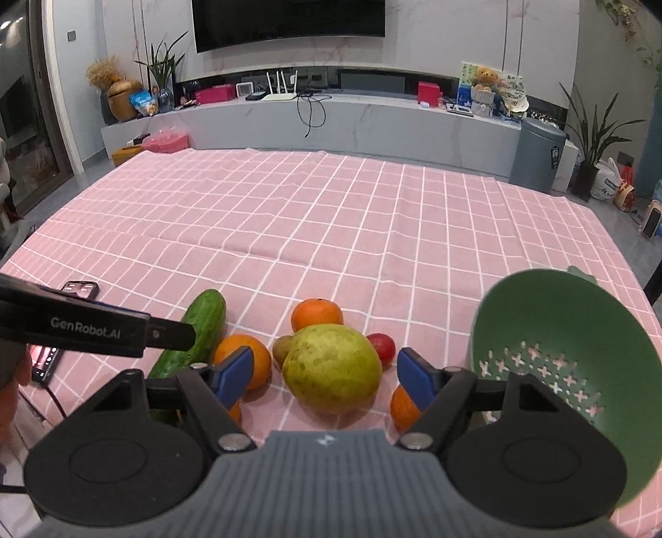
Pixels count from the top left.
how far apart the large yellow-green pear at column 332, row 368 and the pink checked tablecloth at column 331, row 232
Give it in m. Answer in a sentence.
distance from the large yellow-green pear at column 332, row 368 to the pink checked tablecloth at column 331, row 232 is roughly 0.232 m
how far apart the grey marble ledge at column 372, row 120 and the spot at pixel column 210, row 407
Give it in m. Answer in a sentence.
distance from the grey marble ledge at column 372, row 120 to the spot at pixel column 210, row 407 is roughly 1.706 m
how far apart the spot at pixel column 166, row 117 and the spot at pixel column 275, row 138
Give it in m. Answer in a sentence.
distance from the spot at pixel column 166, row 117 to the spot at pixel column 275, row 138 is roughly 0.861 m
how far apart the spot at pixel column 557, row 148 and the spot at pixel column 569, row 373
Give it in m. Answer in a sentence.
distance from the spot at pixel column 557, row 148 to the spot at pixel column 569, row 373 is roughly 1.428 m
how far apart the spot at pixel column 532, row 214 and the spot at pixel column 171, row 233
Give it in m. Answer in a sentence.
distance from the spot at pixel column 532, row 214 to the spot at pixel column 171, row 233 is roughly 0.565 m
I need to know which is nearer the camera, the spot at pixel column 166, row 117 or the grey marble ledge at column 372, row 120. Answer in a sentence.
Of the spot at pixel column 166, row 117 and the grey marble ledge at column 372, row 120, the shallower in depth is the grey marble ledge at column 372, row 120.
